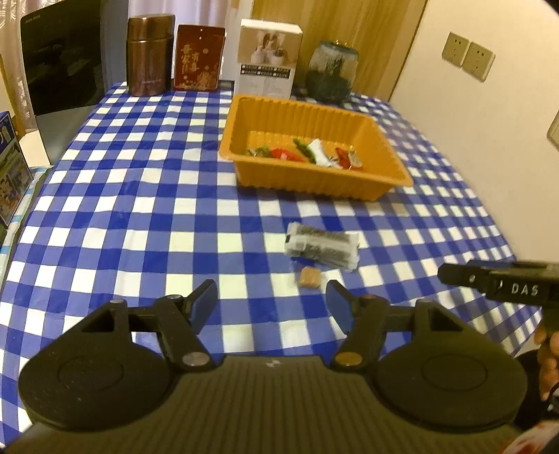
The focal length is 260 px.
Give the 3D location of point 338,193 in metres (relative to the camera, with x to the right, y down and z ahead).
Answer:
(0.096, -0.040, 0.373)

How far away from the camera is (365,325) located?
75 millimetres

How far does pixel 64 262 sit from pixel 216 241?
0.187 meters

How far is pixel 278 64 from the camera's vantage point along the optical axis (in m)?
0.499

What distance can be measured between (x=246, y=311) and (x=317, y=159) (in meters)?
0.263

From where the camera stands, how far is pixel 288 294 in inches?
10.42

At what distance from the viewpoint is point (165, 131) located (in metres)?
0.419

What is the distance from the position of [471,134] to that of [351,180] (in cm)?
44.5

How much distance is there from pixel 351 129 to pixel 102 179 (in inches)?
17.62

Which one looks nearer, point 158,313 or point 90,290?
point 158,313

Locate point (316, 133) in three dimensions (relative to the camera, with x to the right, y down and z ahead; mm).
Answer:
(85, -168, 477)

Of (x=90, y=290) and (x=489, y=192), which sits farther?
(x=489, y=192)

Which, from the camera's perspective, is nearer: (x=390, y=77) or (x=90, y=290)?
(x=90, y=290)

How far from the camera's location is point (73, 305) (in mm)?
197

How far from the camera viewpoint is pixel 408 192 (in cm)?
43.3

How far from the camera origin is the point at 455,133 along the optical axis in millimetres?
533

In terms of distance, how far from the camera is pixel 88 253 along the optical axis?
24.1 cm

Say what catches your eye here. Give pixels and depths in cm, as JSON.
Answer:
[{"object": "checked table", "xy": [140, 195], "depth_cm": 31.2}, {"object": "dark-printed packet", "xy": [322, 244], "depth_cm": 28.6}, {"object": "orange tray", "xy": [316, 108], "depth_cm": 44.8}, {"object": "small brown wrapped sweet", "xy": [309, 278], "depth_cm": 27.2}]
